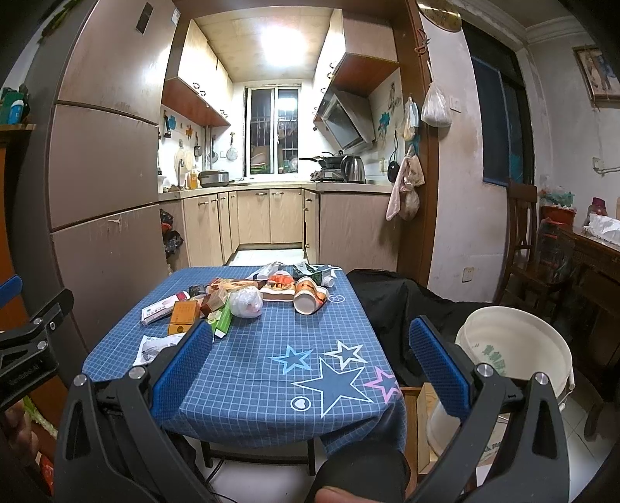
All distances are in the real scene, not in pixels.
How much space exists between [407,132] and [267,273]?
104.3 cm

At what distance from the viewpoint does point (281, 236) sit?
112.54 inches

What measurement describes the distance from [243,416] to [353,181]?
1.570m

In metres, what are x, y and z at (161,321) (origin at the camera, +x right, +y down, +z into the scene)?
(-0.330, 0.146, 0.426)

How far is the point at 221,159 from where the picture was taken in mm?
2816

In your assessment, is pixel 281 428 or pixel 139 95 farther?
pixel 139 95

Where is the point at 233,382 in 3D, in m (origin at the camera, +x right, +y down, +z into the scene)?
(-0.115, 0.187, 0.295)

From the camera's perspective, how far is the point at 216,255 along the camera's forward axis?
1897 mm

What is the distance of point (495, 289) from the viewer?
4.151ft

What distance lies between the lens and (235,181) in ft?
9.654

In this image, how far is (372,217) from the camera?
134.1 centimetres

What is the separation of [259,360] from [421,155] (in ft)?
3.873

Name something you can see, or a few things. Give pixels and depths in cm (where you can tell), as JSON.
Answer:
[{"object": "black cloth", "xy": [395, 302], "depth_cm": 97.6}, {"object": "wrapper", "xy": [155, 348]}, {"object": "wooden chair", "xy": [523, 239]}, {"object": "white bucket", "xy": [515, 348]}]

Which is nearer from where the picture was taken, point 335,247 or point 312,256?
point 335,247

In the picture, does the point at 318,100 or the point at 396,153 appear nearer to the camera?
the point at 396,153

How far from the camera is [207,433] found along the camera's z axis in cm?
23.5

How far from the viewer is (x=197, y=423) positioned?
0.749 feet

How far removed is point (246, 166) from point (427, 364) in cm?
333.1
